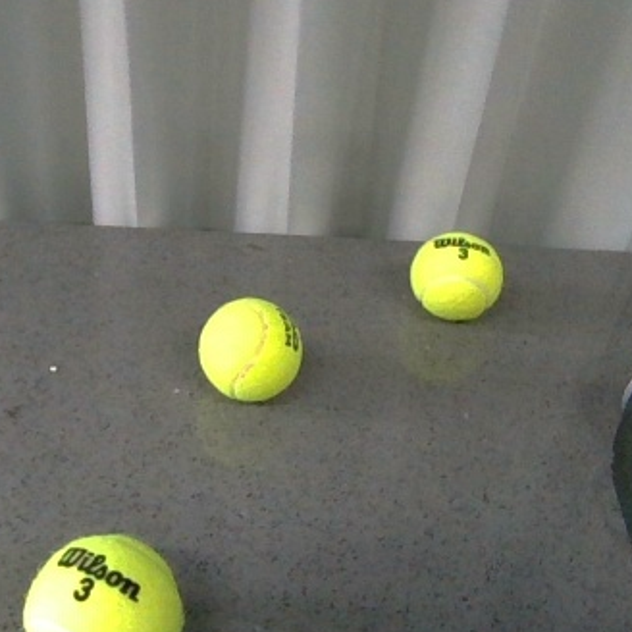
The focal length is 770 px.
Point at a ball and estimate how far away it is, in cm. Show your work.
Pixel: (105, 617)
Endpoints: (24, 630), (183, 610)
Size in pixels = sqrt((183 - 24)**2 + (630 - 610)**2) = 160 px
True size ~ 6.6 cm
Depth = focal length * true size / size in pixels = 770 * 6.6 / 160 = 31.8 cm
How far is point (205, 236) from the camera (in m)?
0.697
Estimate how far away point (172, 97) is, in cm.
65.1
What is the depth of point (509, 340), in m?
0.589
